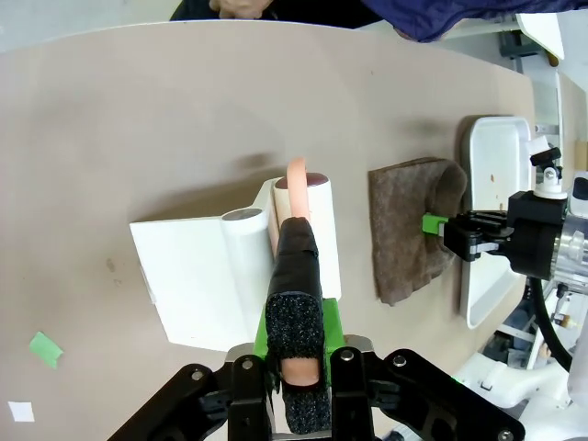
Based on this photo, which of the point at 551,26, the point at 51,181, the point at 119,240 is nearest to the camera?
the point at 51,181

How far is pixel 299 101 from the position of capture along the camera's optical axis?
0.911 ft

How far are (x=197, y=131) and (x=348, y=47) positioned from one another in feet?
0.591

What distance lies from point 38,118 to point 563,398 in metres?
1.063

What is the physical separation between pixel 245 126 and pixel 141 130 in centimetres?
8.3

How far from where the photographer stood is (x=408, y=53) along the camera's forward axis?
13.61 inches

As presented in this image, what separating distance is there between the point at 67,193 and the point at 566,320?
251.5 cm

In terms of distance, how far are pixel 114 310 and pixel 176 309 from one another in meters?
0.051

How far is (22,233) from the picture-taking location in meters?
0.172

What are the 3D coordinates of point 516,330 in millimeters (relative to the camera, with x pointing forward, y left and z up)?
(1830, -1440, -617)

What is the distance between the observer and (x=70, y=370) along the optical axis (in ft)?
0.673

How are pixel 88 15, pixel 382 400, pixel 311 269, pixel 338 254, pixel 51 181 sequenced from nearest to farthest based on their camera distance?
pixel 382 400
pixel 311 269
pixel 51 181
pixel 338 254
pixel 88 15

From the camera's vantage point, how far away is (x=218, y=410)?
0.098m

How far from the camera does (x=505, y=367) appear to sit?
2.433ft

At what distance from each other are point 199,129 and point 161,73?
53 millimetres

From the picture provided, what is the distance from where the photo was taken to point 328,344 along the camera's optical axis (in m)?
0.116

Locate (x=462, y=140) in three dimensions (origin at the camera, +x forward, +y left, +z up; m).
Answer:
(0.443, -0.243, 0.146)

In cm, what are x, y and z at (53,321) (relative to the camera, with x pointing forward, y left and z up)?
(19.4, 18.4, -6.2)

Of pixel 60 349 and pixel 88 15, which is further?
pixel 88 15

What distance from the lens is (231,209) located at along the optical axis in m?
0.263

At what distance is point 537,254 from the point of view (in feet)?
0.823

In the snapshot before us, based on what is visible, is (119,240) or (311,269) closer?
(311,269)

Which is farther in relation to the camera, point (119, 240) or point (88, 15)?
point (88, 15)
